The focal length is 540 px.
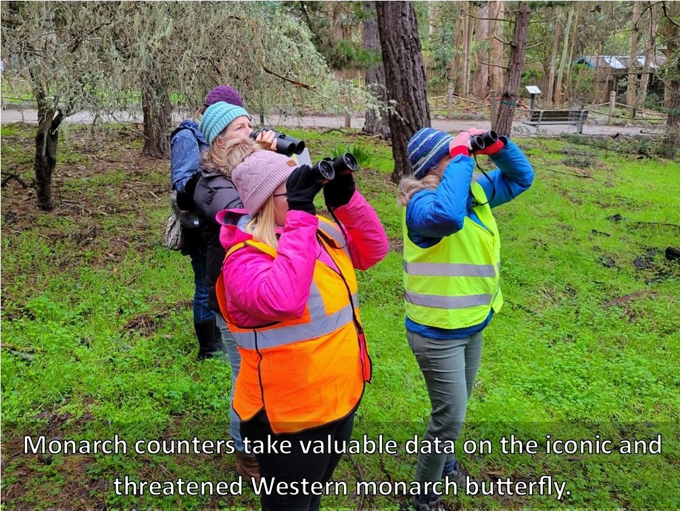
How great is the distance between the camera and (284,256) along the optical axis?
1662 mm

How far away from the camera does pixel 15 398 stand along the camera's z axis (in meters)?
3.36

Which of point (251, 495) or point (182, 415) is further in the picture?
point (182, 415)

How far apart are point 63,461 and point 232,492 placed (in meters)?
0.95

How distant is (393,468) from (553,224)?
5.25 metres

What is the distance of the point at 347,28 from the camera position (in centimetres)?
952

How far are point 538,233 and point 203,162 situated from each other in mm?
5307

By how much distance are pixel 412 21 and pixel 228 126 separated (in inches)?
198

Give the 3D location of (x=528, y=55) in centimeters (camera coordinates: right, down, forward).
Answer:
(1117, -1183, 3189)

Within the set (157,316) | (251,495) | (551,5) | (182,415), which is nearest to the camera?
(251,495)

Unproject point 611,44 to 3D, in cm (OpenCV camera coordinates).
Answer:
(1693, -1316, 3353)

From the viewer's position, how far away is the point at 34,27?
14.4 feet

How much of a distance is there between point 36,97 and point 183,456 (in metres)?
3.52

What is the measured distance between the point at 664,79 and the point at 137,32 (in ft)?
32.8

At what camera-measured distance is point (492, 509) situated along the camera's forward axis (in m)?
2.77

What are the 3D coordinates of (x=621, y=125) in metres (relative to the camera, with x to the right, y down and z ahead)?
(10.47, -4.83, 19.98)

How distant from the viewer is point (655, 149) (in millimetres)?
12742

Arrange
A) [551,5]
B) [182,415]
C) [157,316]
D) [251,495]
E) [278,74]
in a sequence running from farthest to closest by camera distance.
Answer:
[551,5] > [278,74] > [157,316] > [182,415] > [251,495]

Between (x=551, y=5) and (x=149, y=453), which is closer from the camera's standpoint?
(x=149, y=453)

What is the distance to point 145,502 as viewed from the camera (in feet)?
8.92

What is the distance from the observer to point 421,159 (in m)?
2.47

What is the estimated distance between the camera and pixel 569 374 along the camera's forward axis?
3.96m

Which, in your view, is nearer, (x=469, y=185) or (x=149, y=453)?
(x=469, y=185)
